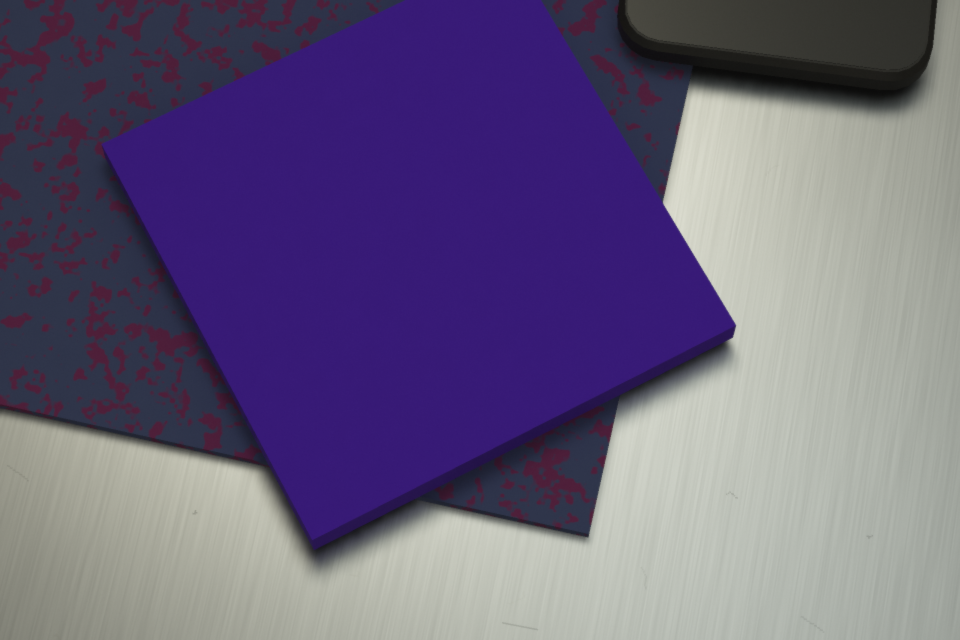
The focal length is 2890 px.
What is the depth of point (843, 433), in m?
0.640
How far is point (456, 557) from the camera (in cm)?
62.9
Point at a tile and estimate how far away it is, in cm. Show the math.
Location: (414, 251)
Opposite edges: (206, 347), (622, 136)
Size in the image = √((622 - 206)² + (347 - 136)²) = 466 px
True size ≈ 10.5 cm
Depth = focal length · true size / size in the image = 2890 · 10.5 / 466 = 65.1 cm
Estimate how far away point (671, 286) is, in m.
0.640
